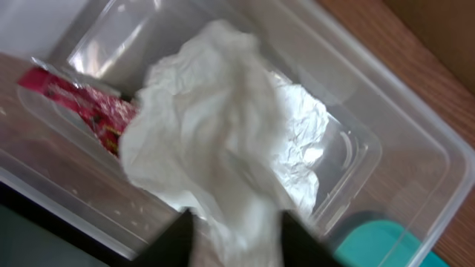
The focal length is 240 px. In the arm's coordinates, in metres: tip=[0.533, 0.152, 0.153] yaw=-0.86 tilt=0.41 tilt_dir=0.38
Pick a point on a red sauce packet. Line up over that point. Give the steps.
Red sauce packet: at (105, 111)
Where the gripper would land: (226, 187)
Offset right in the picture ≈ -0.098 m
Offset up in the picture ≈ 0.045 m
Picture right, in the arm's axes = (cos(yaw), sin(yaw)) = (cos(-0.86), sin(-0.86)) = (0.652, -0.758)
Picture up, in the arm's axes = (-sin(yaw), cos(yaw)) = (0.758, 0.652)
Move = offset right · picture right + offset up · picture up = -0.098 · (0.652, -0.758) + 0.045 · (0.758, 0.652) = (-0.030, 0.104) m
Goal = tip + move = (0.533, 0.152) + (-0.030, 0.104) = (0.503, 0.256) m
Distance to move = √((-0.030)² + 0.104²) = 0.108 m
Lined up already (within 0.02 m)? 0.108 ≥ 0.02, so no
